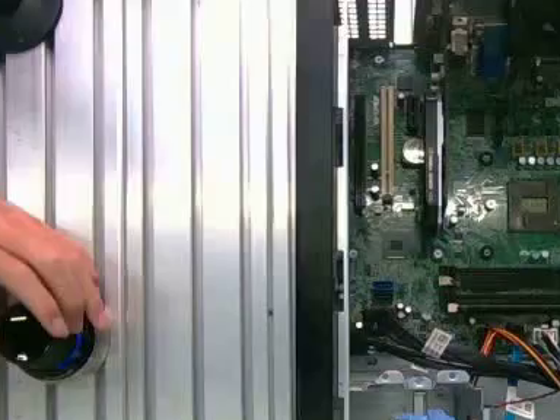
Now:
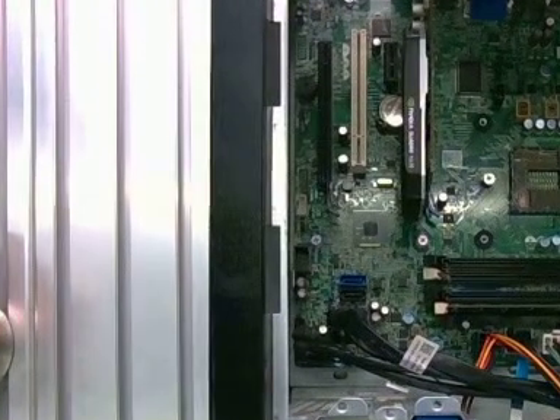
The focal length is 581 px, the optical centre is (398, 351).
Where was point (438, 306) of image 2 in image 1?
[450, 306]
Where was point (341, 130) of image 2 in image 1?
[374, 166]
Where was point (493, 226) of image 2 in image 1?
[494, 242]
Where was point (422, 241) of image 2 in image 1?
[437, 254]
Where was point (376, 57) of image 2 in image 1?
[401, 107]
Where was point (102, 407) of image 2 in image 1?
[180, 387]
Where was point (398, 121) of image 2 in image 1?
[419, 159]
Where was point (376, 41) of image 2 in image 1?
[401, 95]
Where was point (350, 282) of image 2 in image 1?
[381, 287]
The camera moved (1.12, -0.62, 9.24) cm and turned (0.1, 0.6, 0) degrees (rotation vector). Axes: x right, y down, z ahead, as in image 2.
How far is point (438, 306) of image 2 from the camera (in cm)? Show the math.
Match in image 1: (450, 306)
Lens distortion: small
Without the rotation = (450, 306) rotated by (-0.1, -0.6, 0) degrees = (444, 307)
Parallax in x = 444 - 438 = 6 px, too small to triangulate
Depth ~ 34.2 cm
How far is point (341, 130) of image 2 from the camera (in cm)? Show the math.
Match in image 1: (374, 166)
Lens distortion: small
Without the rotation = (374, 166) rotated by (-0.1, -0.6, 0) degrees = (368, 167)
Parallax in y = 167 - 130 = 37 px
Pixels from centre = 167 - 351 = -184 px
Depth = (focal length * move down - pixels from centre * move ahead) / parallax = (581 * (-0.62) - (-184) * 9.24) / 37 = (-360.22 - (-1700.16)) / 37 = 1339.94 / 37 = 36.2 cm
